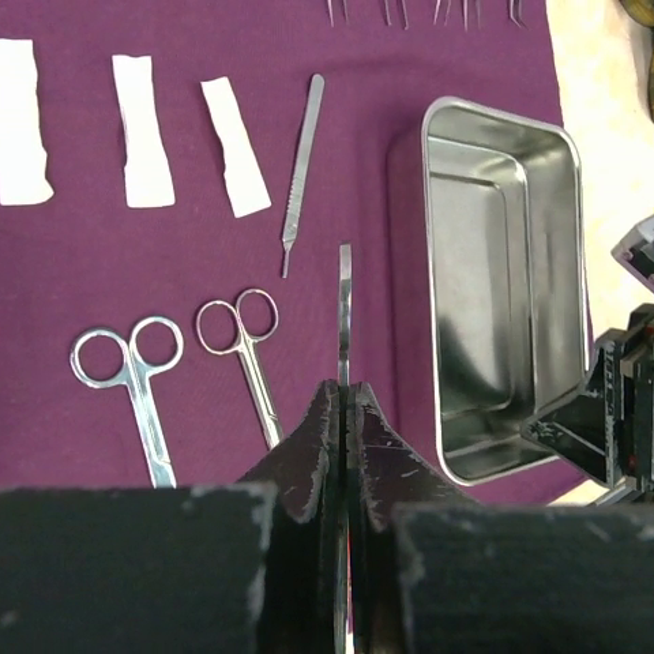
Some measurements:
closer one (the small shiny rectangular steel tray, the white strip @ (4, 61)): the white strip
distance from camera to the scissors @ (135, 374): 26.0 cm
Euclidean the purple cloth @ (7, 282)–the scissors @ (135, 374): 6.9 cm
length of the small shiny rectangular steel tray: 24.9 cm
